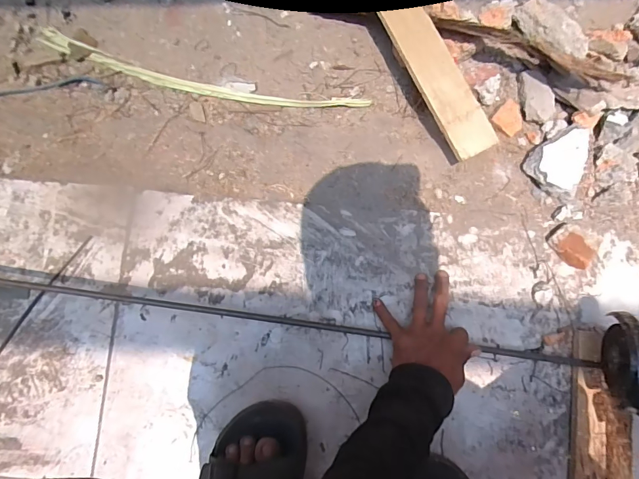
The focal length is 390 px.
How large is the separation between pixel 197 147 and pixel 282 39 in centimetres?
24.4

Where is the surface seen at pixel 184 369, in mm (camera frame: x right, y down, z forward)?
(-174, 169, 512)

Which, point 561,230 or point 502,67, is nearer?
point 561,230

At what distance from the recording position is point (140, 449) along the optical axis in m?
0.496

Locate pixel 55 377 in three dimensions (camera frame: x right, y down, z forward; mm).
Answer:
(-339, 177, 508)

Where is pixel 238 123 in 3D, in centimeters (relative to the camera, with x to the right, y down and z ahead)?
(-12.6, -18.1, 61.4)

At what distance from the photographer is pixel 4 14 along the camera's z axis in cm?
65.2

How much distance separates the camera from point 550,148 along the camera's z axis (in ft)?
1.788

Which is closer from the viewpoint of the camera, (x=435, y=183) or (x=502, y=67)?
(x=435, y=183)

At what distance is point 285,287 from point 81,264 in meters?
0.278

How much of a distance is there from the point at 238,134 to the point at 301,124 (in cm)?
9.8

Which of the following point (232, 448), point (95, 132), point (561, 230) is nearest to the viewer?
point (232, 448)

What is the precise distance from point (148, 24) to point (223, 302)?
0.482m

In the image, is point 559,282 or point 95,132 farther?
point 95,132

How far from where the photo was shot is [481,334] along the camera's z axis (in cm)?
52.5

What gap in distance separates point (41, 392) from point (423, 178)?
1.902ft

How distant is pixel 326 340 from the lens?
0.521 meters

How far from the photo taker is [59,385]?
507 mm

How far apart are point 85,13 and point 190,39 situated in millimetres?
188

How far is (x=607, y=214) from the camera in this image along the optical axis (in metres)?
0.547

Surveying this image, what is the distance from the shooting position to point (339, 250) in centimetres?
54.1

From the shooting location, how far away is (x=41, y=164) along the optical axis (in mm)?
569

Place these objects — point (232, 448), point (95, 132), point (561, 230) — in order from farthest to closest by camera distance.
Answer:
point (95, 132)
point (561, 230)
point (232, 448)
